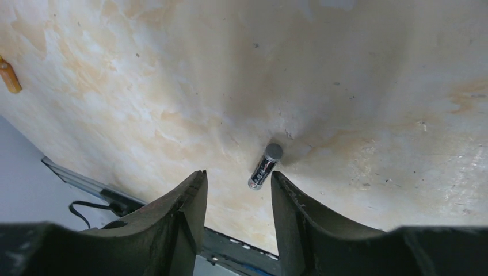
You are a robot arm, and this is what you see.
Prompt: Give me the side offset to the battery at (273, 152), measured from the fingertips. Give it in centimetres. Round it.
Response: right: 2

